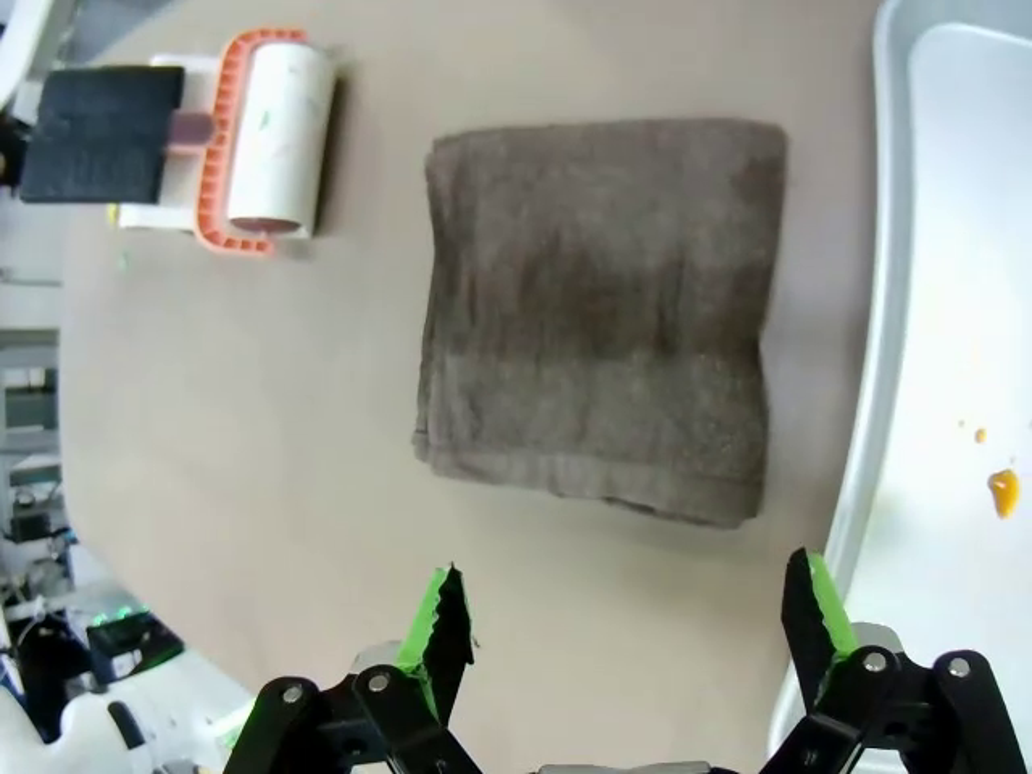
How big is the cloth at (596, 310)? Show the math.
True size ≈ 15.6 cm
Endpoints: (584, 499), (609, 122)
Size in pixels = √((609 − 584)² + (499 − 122)²) = 378 px
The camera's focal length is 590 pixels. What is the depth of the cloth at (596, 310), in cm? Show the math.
Depth = focal length × true size ÷ size in pixels = 590 × 15.6 ÷ 378 = 24.3 cm
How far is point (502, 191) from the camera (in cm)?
24.4
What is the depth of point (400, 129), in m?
0.287
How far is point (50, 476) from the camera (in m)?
1.577
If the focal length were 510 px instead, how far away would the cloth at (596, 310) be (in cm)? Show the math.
Depth = focal length × true size ÷ size in pixels = 510 × 15.6 ÷ 378 = 21.0 cm
